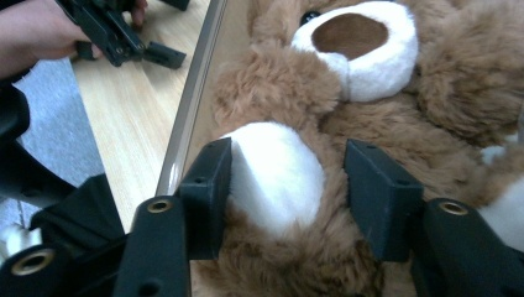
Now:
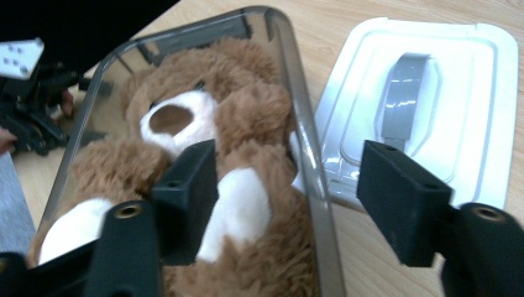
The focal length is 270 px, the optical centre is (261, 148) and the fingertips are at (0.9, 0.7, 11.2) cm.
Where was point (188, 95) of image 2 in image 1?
[379, 6]
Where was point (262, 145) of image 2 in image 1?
[521, 100]
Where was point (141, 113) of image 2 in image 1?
[286, 24]
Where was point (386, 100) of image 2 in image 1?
out of view
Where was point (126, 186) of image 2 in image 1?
[306, 117]
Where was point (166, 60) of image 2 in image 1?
out of view
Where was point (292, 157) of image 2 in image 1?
out of view
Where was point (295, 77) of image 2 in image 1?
out of view
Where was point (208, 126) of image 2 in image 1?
[402, 56]
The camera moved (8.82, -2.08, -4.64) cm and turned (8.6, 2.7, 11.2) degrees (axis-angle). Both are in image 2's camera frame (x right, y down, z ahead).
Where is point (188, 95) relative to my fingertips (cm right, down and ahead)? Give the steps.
Same point in image 1: (379, 6)
Lens distortion: small
With the camera's turn undone = (379, 6) rotated by (-8.6, -2.7, -11.2) degrees = (333, 39)
Parallax in x = 333 - 188 = 145 px
Pixels from centre = 333 - 261 = 72 px
Depth = (focal length × move right - pixels from centre × move ahead) / parallax = (270 × 8.82 - 72 × (-4.64)) / 145 = (2381.4 - (-334.08)) / 145 = 2715.48 / 145 = 18.7 cm
Right of the camera = (x - centre x) × depth / focal length = (188 - 261) × 18.7 / 270 = -5.1 cm
Down from the camera = (y - centre y) × depth / focal length = (95 - 148) × 18.7 / 270 = -3.7 cm
Offset = (right, down, depth) - fingertips = (-5.1, -3.7, 18.7) - (0.9, 0.7, 11.2) = (-6.0, -4.4, 7.5) cm
Between the fingers? no
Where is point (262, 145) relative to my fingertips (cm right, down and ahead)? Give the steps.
Same point in image 1: (521, 100)
Lens distortion: small
With the camera's turn undone = (521, 100) rotated by (-8.6, -2.7, -11.2) degrees = (482, 97)
Parallax in x = 482 - 262 = 220 px
Pixels from centre = 482 - 261 = 221 px
Depth = (focal length × move right - pixels from centre × move ahead) / parallax = (270 × 8.82 - 221 × (-4.64)) / 220 = (2381.4 - (-1025.44)) / 220 = 3406.84 / 220 = 15.5 cm
Right of the camera = (x - centre x) × depth / focal length = (262 - 261) × 15.5 / 270 = 0.1 cm
Down from the camera = (y - centre y) × depth / focal length = (145 - 148) × 15.5 / 270 = -0.2 cm
Offset = (right, down, depth) - fingertips = (0.1, -0.2, 15.5) - (0.9, 0.7, 11.2) = (-0.8, -0.9, 4.3) cm
Between the fingers? no
